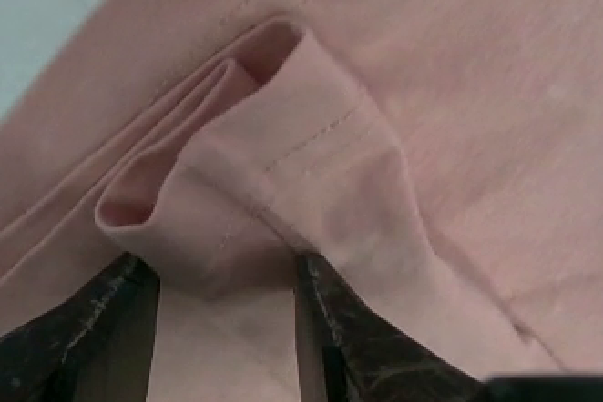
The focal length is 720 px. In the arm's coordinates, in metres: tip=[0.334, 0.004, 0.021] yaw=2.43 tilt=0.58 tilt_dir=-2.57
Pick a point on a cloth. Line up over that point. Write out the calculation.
Cloth: pixel (540, 86)
Spot straight below the gripper: (222, 267)
Gap right in the image ≈ 0.069 m
Gap up in the image ≈ 0.035 m
Image right, in the arm's axes = (cos(yaw), sin(yaw)) = (cos(2.43), sin(2.43)) = (-0.757, 0.653)
Image up, in the arm's axes = (-sin(yaw), cos(yaw)) = (-0.653, -0.757)
Move = gap right · image right + gap up · image up = 0.069 · (-0.757, 0.653) + 0.035 · (-0.653, -0.757) = (-0.075, 0.019) m
Target = tip + move = (0.334, 0.004) + (-0.075, 0.019) = (0.259, 0.023) m
Distance to move = √((-0.075)² + 0.019²) = 0.077 m
Lined up already (within 0.02 m)? 0.077 ≥ 0.02, so no
